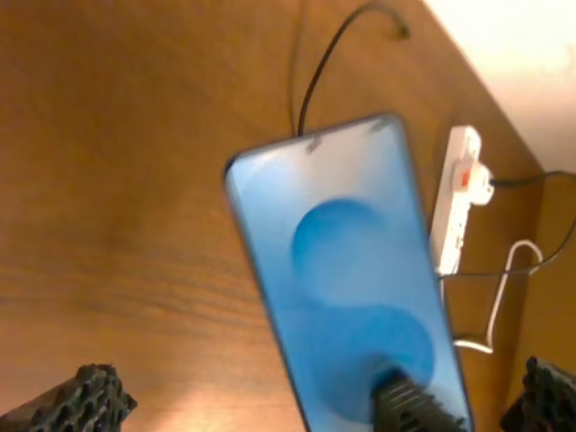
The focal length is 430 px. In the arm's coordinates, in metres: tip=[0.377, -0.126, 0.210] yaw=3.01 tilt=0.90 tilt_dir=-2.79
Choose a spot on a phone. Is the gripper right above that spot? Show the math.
Phone: at (322, 188)
Going straight down, the gripper lands at: (39, 270)
Offset right in the image ~ 0.058 m
Offset up in the image ~ 0.047 m
Image right, in the arm's axes = (cos(yaw), sin(yaw)) = (cos(3.01), sin(3.01)) = (-0.991, 0.131)
Image up, in the arm's axes = (-sin(yaw), cos(yaw)) = (-0.131, -0.991)
Move = offset right * image right + offset up * image up = 0.058 * (-0.991, 0.131) + 0.047 * (-0.131, -0.991) = (-0.064, -0.039) m
Goal = tip + move = (0.377, -0.126) + (-0.064, -0.039) = (0.313, -0.165) m
Length of the move = sqrt((-0.064)**2 + (-0.039)**2) = 0.075 m
Lined up (within 0.02 m)? 0.075 >= 0.02, so no
